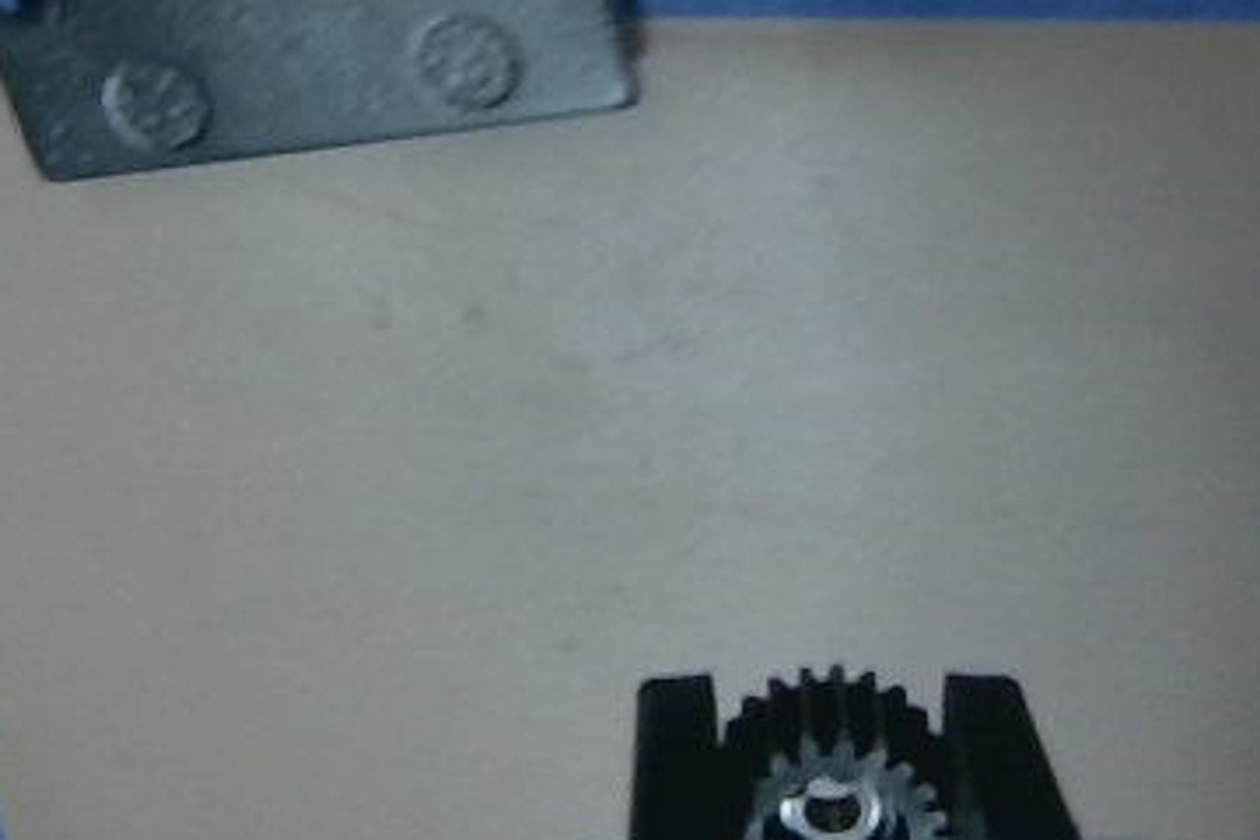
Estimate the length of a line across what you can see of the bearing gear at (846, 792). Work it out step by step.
Actual size ~ 1.7 cm
Endpoints: (750, 798), (935, 787)
Size in the image = sqrt((935 - 750)**2 + (798 - 787)**2) = 185 px
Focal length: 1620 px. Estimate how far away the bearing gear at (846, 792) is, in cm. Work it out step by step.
Depth = focal length * actual size / size in the image = 1620 * 1.7 / 185 = 14.9 cm
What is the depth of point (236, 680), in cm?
28.8
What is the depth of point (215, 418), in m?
0.263
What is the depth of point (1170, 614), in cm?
26.3
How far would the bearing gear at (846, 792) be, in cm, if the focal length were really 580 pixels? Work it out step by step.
Depth = focal length * actual size / size in the image = 580 * 1.7 / 185 = 5.3 cm
